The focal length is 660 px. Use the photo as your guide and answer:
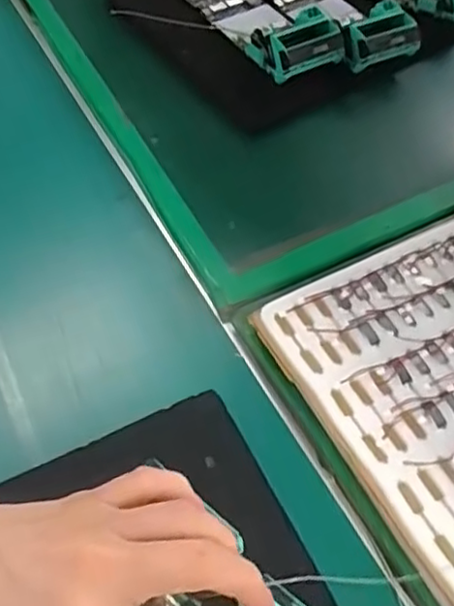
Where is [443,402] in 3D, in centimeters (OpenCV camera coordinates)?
(13.0, 5.8, 41.3)

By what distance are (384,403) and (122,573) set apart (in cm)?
19.0

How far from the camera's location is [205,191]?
54.3 centimetres

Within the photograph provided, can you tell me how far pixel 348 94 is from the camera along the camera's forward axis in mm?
605

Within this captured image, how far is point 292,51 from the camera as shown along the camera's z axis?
21.17 inches

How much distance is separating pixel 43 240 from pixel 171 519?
553 millimetres

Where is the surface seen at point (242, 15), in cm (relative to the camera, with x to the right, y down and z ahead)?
(1.5, -27.5, 60.6)

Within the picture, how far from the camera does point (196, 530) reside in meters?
0.304

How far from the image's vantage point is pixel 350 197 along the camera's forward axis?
2.042ft

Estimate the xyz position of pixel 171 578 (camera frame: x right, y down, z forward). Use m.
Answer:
(-0.024, 0.117, 0.294)

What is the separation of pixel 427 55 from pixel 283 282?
330mm

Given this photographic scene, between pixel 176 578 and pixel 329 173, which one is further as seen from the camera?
pixel 329 173

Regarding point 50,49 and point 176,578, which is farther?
point 50,49

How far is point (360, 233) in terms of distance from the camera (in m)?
0.505

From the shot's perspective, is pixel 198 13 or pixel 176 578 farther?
pixel 198 13

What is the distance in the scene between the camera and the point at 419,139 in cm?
64.1

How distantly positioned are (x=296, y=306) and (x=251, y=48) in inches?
10.33

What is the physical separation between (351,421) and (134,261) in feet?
1.497

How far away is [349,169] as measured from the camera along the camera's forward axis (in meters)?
0.615

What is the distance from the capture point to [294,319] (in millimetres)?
434

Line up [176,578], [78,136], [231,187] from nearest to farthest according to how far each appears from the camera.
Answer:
[176,578]
[231,187]
[78,136]

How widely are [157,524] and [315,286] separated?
0.661 feet

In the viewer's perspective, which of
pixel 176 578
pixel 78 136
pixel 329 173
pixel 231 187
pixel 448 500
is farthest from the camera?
pixel 78 136
